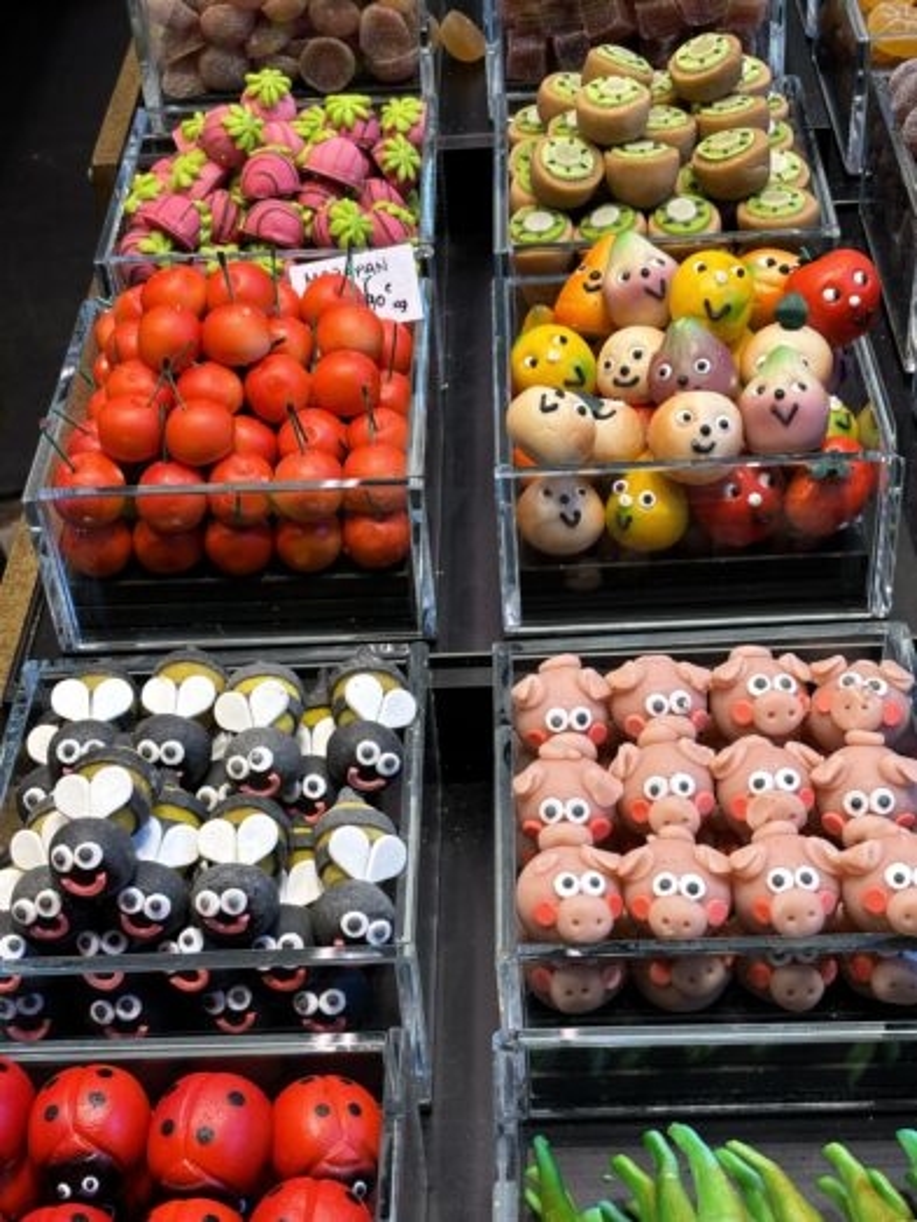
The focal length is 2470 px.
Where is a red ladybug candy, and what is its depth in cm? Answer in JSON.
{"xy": [211, 1134], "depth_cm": 76.2}
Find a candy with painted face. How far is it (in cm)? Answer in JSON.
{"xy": [785, 406], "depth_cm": 90.2}
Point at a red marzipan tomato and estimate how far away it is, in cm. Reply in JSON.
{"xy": [89, 479], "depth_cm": 94.7}
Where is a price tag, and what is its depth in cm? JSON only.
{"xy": [374, 281], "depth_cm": 103.0}
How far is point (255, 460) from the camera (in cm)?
94.6
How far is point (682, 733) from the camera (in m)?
0.85
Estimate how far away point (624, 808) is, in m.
0.83
